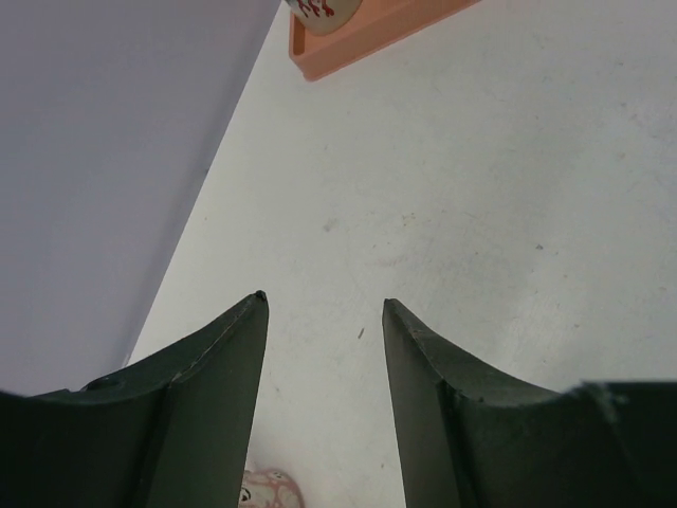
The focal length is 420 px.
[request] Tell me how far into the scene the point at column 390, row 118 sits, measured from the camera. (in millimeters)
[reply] 459 mm
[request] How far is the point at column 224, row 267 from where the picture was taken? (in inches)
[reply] 22.0 in
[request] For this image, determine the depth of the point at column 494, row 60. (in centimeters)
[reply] 40.5 cm
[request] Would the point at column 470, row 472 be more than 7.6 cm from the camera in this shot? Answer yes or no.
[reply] No
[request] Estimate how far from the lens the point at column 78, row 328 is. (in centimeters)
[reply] 58.0 cm
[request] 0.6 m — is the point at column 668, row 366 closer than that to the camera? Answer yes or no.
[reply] Yes
